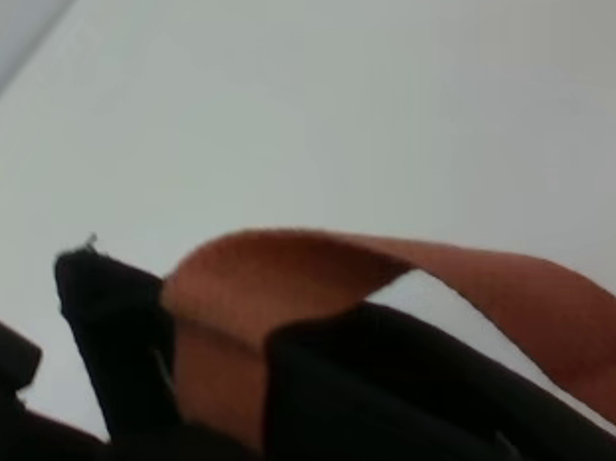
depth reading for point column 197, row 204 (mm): 592
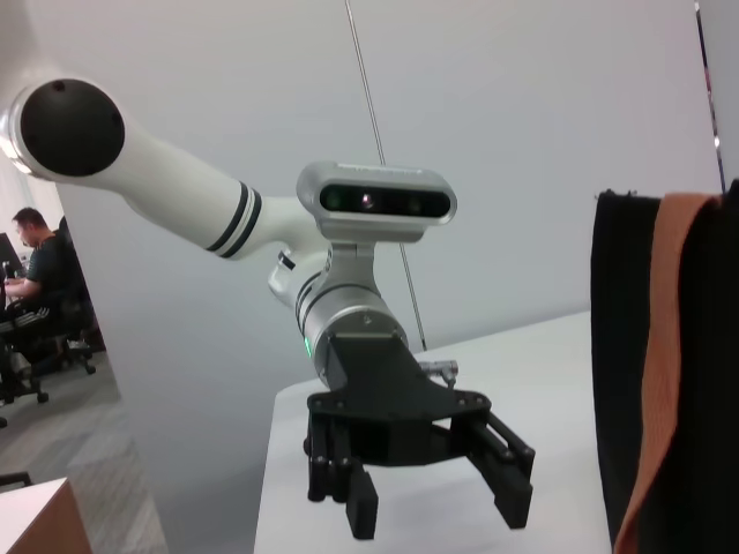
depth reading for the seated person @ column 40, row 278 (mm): 4202
